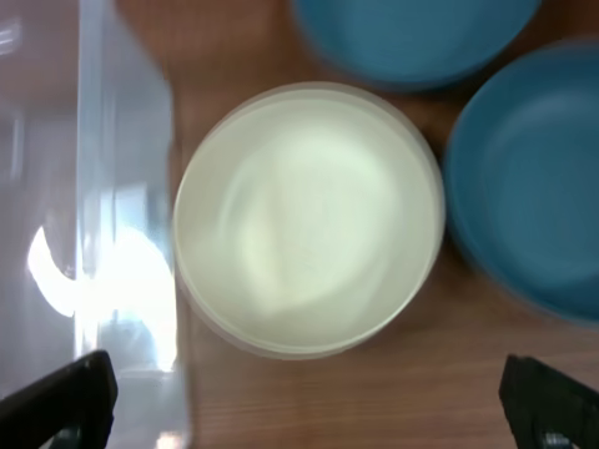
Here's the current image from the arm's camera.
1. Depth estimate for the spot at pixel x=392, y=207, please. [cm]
33.0 centimeters
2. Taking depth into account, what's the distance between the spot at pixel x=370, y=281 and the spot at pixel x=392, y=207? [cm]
6.3 centimeters
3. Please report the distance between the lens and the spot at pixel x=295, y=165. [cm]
36.8 centimeters
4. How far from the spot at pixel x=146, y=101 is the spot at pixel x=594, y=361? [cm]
45.2 centimeters
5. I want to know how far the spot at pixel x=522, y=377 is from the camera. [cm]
8.5 centimeters
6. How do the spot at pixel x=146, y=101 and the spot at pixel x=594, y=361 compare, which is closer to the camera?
The spot at pixel x=594, y=361
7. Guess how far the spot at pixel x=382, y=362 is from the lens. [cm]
31.0 centimeters
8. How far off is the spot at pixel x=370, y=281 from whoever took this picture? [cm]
32.2 centimeters
